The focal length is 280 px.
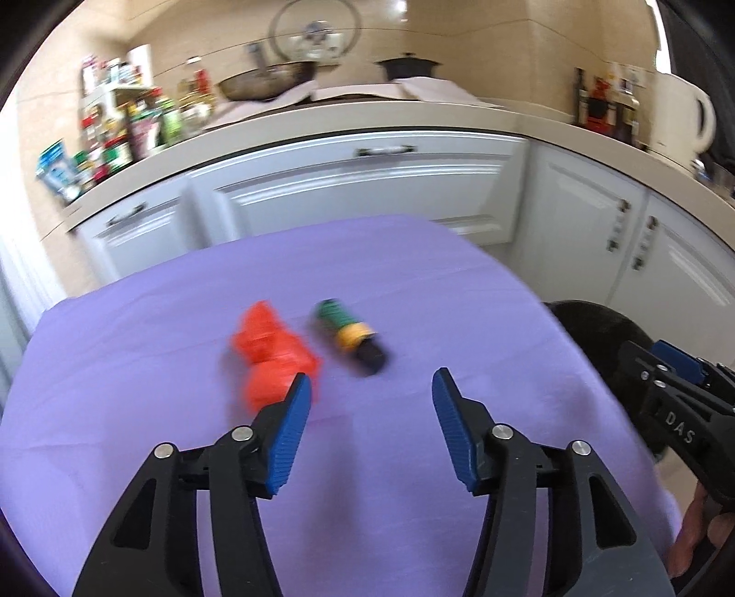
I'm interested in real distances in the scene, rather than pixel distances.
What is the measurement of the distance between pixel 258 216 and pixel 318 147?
0.183m

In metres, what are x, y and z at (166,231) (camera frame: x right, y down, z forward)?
(-0.464, -0.176, 0.500)

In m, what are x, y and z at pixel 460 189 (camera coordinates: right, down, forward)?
(0.212, -0.280, 0.598)

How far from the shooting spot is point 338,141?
467mm

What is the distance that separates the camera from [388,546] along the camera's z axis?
0.104 meters

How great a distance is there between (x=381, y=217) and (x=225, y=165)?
0.323m

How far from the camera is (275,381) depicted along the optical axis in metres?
0.144

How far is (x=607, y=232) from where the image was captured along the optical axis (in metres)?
0.430

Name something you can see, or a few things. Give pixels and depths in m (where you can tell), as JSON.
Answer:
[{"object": "short tube", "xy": [352, 338], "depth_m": 0.193}, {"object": "crumpled red wrapper", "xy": [269, 356], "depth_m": 0.161}, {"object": "purple cloth", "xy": [138, 413]}]

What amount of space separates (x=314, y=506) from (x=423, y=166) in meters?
0.605

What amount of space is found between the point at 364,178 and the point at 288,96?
0.978 feet

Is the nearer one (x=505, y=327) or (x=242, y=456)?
(x=242, y=456)

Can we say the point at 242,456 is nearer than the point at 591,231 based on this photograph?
Yes

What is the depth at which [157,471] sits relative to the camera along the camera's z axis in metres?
0.051

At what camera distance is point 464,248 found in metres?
0.320

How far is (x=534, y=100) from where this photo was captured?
0.567 meters

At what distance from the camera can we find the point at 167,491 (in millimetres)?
46
